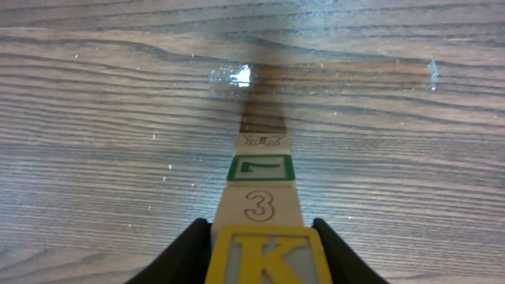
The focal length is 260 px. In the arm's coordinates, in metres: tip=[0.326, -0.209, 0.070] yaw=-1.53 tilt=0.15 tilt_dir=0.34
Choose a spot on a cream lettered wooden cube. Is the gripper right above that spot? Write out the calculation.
Cream lettered wooden cube: at (255, 143)
Spot straight below the gripper: (257, 157)
Gap right in the picture ≈ 0.000 m
Gap up in the picture ≈ 0.015 m
Picture right, in the arm's axes = (cos(yaw), sin(yaw)) = (cos(-1.53), sin(-1.53)) = (0.041, -0.999)
Picture up, in the arm's axes = (-sin(yaw), cos(yaw)) = (0.999, 0.041)
Move = gap right * picture right + gap up * picture up = 0.000 * (0.041, -0.999) + 0.015 * (0.999, 0.041) = (0.015, 0.001) m
Target = tip + move = (0.326, -0.209) + (0.015, 0.001) = (0.341, -0.208) m
Distance to move = sqrt(0.015^2 + 0.001^2) = 0.015 m
Lined up (within 0.02 m)? 0.015 < 0.02, so yes
